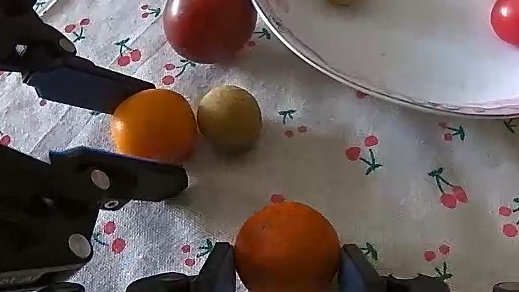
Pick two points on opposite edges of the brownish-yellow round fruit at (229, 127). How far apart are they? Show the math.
Real span ≈ 2.6 cm
Opposite edges: (229, 85), (229, 153)
Span in pixels = 153 - 85 = 68 px
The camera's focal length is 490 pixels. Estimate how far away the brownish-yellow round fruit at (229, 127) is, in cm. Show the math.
Distance from the camera = focal length · real span / span in pixels = 490 · 2.6 / 68 = 18.7 cm
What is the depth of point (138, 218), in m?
0.18
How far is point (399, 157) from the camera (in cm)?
19.3
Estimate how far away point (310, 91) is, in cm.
21.4
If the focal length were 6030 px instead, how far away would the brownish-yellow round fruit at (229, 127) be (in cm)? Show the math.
Distance from the camera = focal length · real span / span in pixels = 6030 · 2.6 / 68 = 230.6 cm
